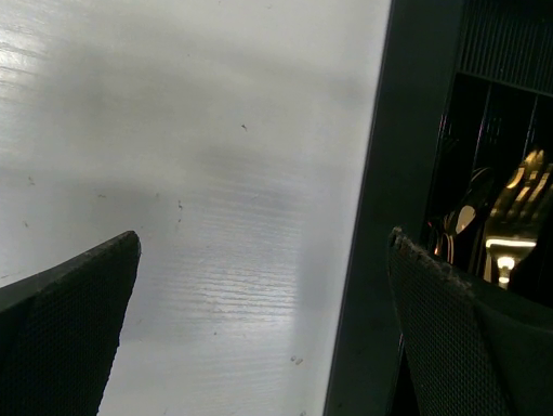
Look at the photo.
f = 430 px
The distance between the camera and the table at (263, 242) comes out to 23 centimeters.
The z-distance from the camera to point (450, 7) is 19 centimeters.
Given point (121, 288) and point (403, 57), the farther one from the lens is point (403, 57).
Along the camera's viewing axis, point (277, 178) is 22 centimeters out.
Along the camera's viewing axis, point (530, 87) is 29 centimeters out.
